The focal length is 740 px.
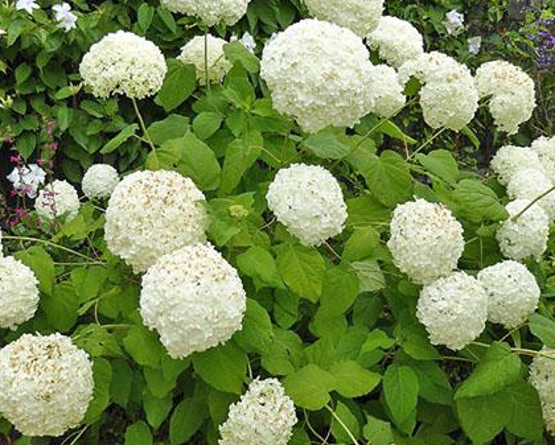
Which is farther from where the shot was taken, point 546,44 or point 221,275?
point 546,44

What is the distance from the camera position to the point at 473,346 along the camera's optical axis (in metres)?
2.27

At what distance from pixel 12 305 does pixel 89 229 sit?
1.28 ft

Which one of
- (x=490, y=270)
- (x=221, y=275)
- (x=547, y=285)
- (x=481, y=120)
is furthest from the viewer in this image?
(x=481, y=120)

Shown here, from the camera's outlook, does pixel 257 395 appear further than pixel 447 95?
No

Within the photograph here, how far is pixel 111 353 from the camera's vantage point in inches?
79.9

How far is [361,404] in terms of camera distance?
2.37m

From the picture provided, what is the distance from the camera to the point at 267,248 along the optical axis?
2.07m

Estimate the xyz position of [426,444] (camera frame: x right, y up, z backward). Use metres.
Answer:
(0.45, -0.67, -2.21)

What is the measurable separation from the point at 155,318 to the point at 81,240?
1.04m

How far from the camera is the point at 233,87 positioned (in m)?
2.36

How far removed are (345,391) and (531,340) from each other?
2.85ft

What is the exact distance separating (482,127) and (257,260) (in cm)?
356

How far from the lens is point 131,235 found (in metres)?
1.85

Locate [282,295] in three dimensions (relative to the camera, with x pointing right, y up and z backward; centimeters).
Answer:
(1, -21, -216)

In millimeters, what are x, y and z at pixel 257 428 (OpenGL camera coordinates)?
(-51, -511, -1822)

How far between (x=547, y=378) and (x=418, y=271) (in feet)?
1.61

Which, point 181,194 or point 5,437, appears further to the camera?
point 5,437

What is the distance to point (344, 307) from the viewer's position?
6.84 ft

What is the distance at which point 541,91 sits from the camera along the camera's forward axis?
531cm

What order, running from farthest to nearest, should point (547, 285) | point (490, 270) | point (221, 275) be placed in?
point (547, 285) → point (490, 270) → point (221, 275)

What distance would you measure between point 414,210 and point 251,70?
2.44 ft

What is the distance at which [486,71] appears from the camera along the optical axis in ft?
8.70
